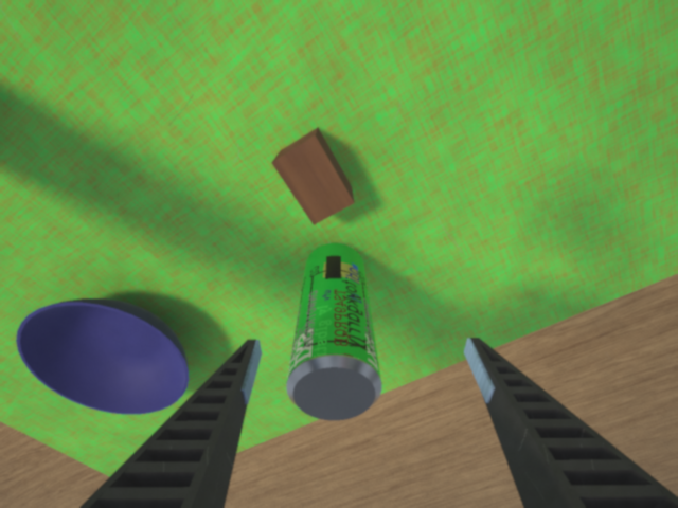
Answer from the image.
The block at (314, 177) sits 21 cm from the camera.
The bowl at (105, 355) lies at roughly 33 cm from the camera.
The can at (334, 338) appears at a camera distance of 17 cm.
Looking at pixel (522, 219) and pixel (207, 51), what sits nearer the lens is pixel (207, 51).
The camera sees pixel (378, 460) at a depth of 174 cm.
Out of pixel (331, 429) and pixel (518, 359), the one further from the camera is pixel (331, 429).
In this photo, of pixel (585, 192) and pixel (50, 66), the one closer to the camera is pixel (50, 66).
